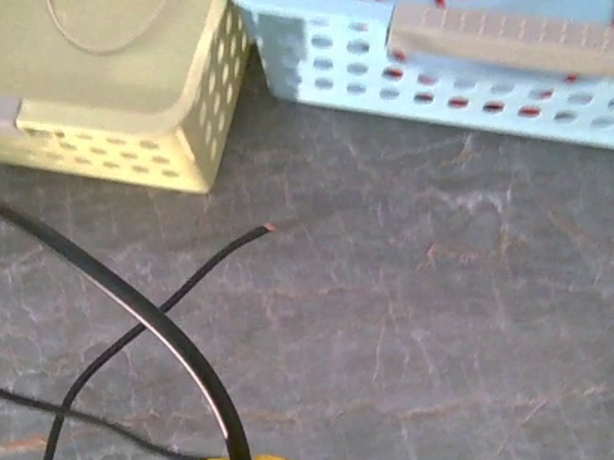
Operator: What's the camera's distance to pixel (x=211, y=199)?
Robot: 0.282m
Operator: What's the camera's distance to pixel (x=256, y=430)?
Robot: 0.243m
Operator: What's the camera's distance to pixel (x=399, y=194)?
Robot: 0.277m
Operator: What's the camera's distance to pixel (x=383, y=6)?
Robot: 0.209m
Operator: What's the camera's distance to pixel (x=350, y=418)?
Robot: 0.243m
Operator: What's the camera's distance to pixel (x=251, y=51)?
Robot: 0.308m
